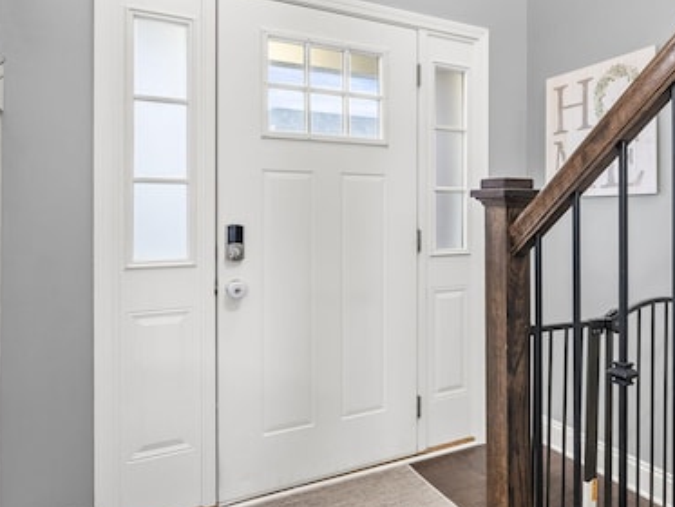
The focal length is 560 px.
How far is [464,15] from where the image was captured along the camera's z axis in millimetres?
2844

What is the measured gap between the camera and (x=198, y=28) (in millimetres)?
2329

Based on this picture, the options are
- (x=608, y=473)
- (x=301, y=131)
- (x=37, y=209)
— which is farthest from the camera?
(x=301, y=131)

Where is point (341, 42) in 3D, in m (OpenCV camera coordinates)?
(0.02, -0.99, 2.60)

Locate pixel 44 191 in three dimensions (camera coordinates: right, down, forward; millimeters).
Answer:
(-1023, -229, 2143)

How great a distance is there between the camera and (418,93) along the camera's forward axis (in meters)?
2.77

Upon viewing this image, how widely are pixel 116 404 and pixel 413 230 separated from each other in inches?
57.9

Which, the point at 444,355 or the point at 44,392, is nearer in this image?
the point at 44,392

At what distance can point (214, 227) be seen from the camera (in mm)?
2396

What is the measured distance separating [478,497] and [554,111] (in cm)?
188

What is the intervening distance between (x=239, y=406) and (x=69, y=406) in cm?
62

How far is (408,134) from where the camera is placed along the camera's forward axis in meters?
2.75

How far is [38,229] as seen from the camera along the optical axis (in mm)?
2142

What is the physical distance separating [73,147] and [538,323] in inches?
70.3

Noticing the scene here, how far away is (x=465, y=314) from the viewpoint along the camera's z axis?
296cm

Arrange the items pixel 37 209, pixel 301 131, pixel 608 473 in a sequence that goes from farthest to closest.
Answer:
pixel 301 131, pixel 37 209, pixel 608 473

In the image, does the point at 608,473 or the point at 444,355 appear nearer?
the point at 608,473

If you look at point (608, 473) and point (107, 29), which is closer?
point (608, 473)

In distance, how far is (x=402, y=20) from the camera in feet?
8.85

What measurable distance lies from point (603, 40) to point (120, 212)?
2.24m

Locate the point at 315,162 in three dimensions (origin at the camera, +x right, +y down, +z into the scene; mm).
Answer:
(-88, -420, 2582)

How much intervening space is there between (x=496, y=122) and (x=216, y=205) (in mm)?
1554

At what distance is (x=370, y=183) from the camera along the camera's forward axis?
8.86 ft
